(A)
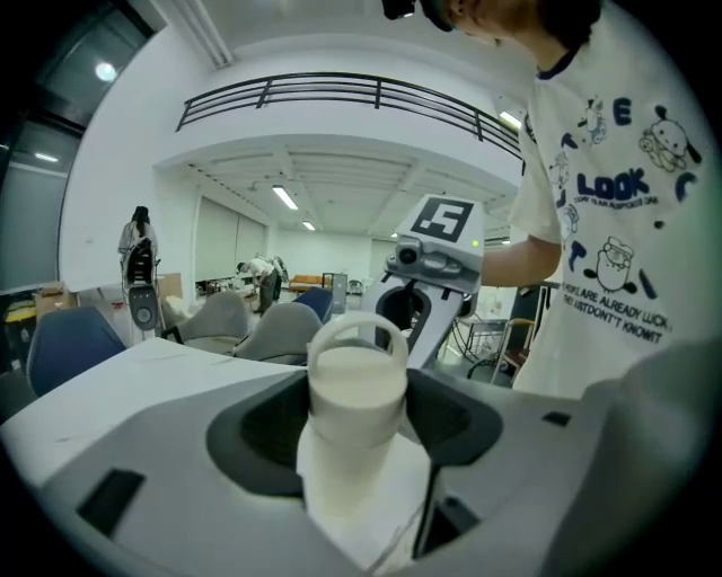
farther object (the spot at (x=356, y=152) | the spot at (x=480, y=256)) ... the spot at (x=356, y=152)
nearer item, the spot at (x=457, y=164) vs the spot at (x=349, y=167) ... the spot at (x=457, y=164)
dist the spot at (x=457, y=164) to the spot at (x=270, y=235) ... 5.35 m
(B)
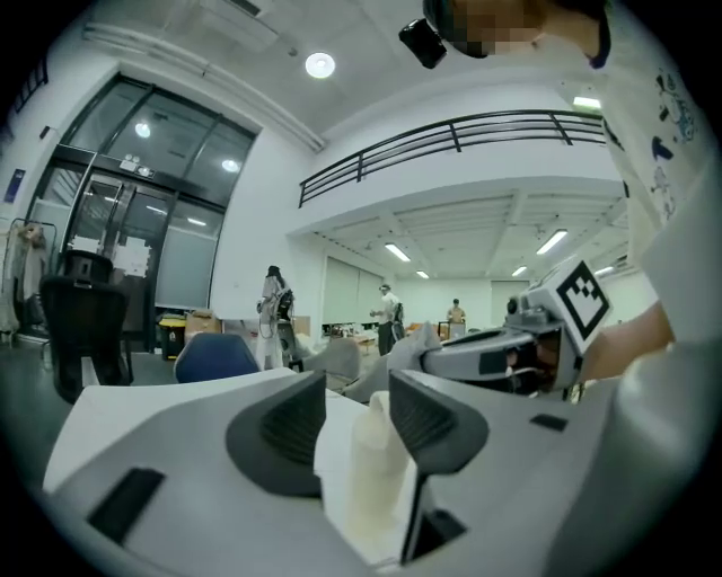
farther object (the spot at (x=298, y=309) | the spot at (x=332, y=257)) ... the spot at (x=332, y=257)
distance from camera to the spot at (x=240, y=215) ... 2.49 m
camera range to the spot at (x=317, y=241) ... 3.92 m
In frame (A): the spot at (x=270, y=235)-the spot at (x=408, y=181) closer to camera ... the spot at (x=408, y=181)
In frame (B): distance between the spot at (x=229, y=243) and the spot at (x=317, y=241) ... 1.96 m
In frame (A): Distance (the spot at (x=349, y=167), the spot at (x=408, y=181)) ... 0.99 m
